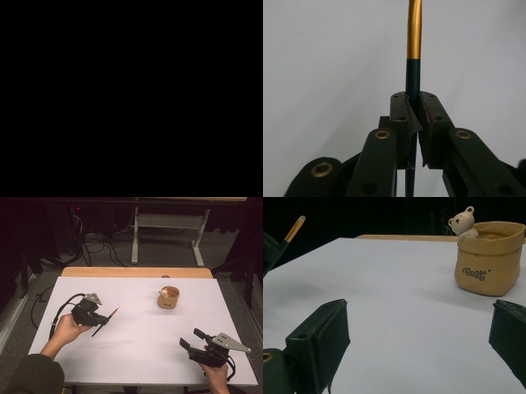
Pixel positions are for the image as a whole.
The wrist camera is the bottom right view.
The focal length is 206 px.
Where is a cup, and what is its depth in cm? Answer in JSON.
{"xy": [486, 260], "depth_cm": 24.0}
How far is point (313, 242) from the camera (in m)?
1.157
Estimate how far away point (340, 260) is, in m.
0.495
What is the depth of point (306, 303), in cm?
34.8
